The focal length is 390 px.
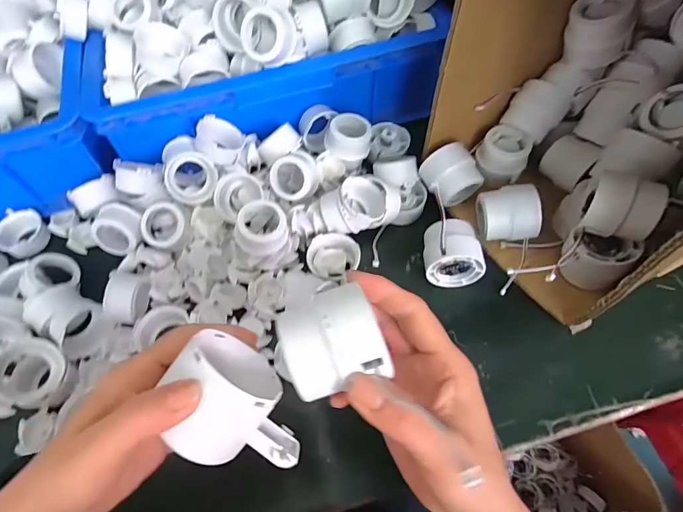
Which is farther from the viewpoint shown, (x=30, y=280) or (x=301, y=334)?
(x=30, y=280)

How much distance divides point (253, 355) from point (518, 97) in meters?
0.395

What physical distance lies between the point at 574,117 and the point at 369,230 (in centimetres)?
25.0

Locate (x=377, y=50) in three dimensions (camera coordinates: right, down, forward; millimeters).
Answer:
(37, -223, 431)

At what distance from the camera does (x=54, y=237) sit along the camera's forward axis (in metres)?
0.445

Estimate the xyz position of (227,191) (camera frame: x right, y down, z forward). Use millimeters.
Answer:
(-131, -73, 438)

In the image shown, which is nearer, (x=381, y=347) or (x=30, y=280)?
(x=381, y=347)

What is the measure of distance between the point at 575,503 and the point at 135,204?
102.8 centimetres

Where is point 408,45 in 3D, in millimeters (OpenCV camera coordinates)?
(70, -228, 434)

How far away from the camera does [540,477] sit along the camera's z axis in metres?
0.879

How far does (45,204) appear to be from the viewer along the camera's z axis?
45.4cm

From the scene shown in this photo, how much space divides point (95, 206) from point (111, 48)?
188mm

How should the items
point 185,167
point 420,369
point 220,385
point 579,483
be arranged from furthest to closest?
point 579,483 > point 185,167 > point 420,369 > point 220,385

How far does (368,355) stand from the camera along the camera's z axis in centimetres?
19.0

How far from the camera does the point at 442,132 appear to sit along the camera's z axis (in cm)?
43.1

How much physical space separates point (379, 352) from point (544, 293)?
0.887 feet

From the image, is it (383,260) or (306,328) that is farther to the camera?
(383,260)

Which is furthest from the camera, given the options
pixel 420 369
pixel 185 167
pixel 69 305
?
pixel 185 167

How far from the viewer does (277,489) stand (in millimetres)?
563

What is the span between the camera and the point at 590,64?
0.402 meters

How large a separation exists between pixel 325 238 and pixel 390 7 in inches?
10.68

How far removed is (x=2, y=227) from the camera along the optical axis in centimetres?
42.9

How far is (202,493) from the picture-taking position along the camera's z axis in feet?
1.548
